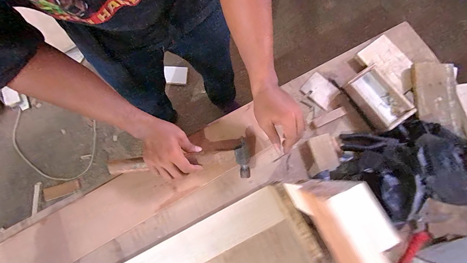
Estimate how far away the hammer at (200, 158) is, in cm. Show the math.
Edges: (109, 162), (249, 161)
True size across the view ≈ 30.4 cm
Apparent size = √((249 - 109)² + (162 - 161)²) = 140 px
Focal length ≈ 230 px
Depth = focal length × true size / apparent size = 230 × 30.4 / 140 = 49.9 cm
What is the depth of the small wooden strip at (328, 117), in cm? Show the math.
Edges: (310, 126), (344, 110)
True size across the view ≈ 9.3 cm
Apparent size = √((344 - 310)² + (126 - 110)²) = 38 px
Depth = focal length × true size / apparent size = 230 × 9.3 / 38 = 56.3 cm
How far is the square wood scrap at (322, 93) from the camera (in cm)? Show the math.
Edges: (302, 85), (332, 109)
True size across the view ≈ 9.6 cm
Apparent size = √((332 - 302)² + (109 - 85)²) = 38 px
Depth = focal length × true size / apparent size = 230 × 9.6 / 38 = 58.1 cm
